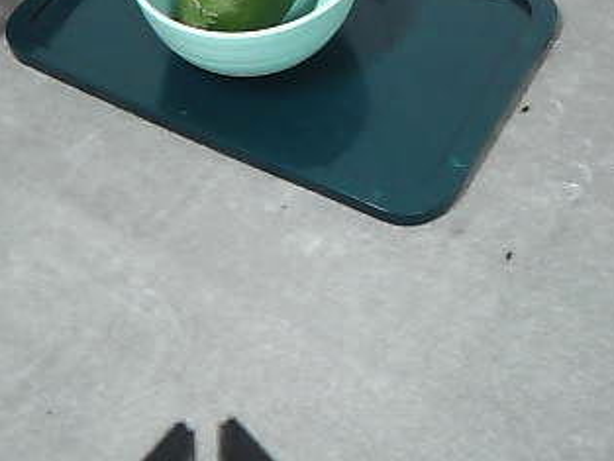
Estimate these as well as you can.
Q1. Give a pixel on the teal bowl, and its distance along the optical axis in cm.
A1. column 324, row 14, 40.8 cm

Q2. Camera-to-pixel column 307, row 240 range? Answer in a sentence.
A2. That's 41.2 cm.

